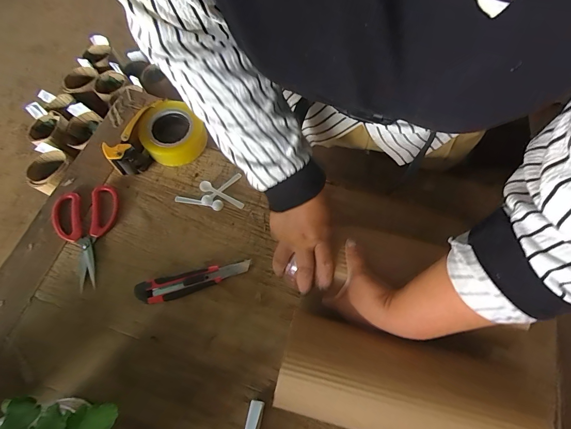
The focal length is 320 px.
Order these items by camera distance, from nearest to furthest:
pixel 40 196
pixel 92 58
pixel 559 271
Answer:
1. pixel 559 271
2. pixel 92 58
3. pixel 40 196

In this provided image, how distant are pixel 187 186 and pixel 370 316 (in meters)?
0.410

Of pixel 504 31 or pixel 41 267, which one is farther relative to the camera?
pixel 41 267

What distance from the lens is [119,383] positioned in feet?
1.554

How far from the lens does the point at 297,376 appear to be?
0.362 metres

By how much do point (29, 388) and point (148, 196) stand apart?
1.116 feet

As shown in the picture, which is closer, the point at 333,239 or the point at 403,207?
the point at 333,239

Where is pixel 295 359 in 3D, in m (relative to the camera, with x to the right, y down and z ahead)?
(0.011, 0.169, 0.368)

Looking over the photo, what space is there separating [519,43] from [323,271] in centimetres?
31.8

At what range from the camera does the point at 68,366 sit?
0.475 meters

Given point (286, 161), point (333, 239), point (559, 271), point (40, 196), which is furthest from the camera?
point (40, 196)

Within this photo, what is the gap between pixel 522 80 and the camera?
0.172m

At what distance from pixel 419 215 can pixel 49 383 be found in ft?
2.165

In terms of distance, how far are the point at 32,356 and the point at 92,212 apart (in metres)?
0.240

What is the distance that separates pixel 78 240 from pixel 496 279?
609 mm

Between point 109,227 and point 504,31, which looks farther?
point 109,227

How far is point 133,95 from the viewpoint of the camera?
2.289ft

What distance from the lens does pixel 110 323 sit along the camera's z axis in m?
0.503

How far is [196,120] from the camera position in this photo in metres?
0.595

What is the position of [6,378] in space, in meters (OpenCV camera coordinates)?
(-0.408, 0.240, 0.463)

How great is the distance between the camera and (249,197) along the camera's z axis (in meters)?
0.602

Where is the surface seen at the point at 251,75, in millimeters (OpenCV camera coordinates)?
(-34, -139, 317)

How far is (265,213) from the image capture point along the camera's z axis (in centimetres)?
58.8
